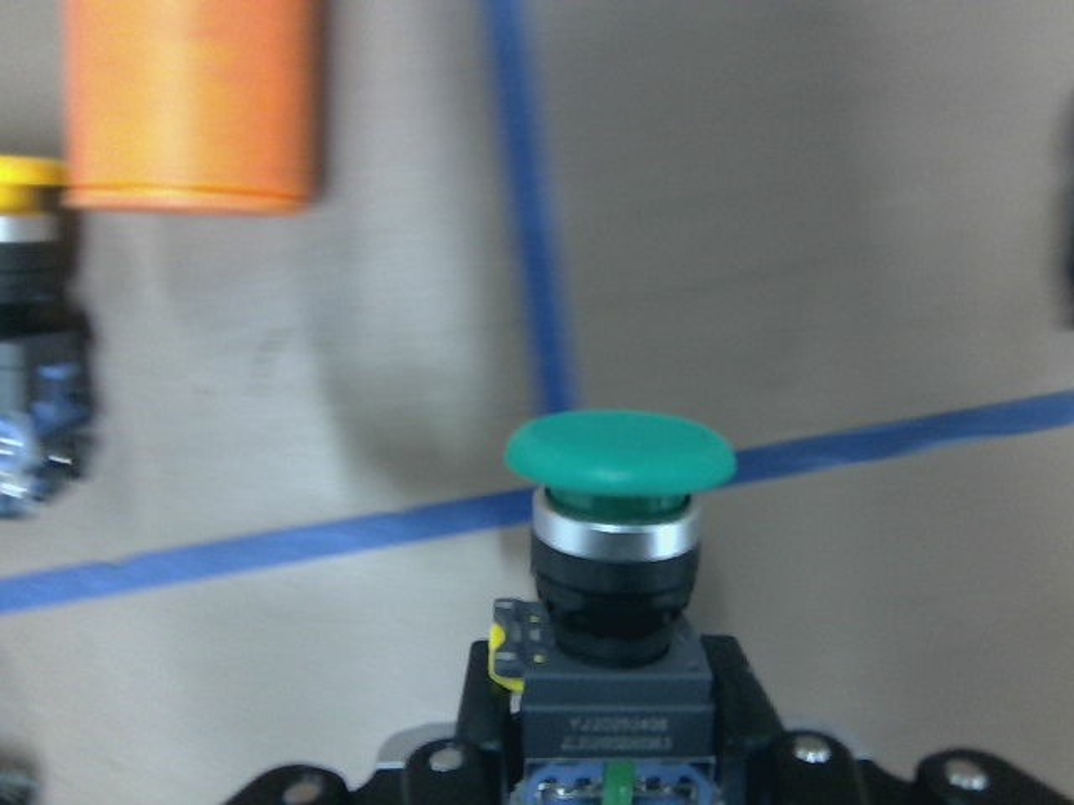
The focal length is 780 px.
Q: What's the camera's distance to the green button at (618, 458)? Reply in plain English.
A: It's about 0.122 metres away.
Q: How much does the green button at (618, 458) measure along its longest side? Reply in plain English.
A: Probably 0.037 metres.
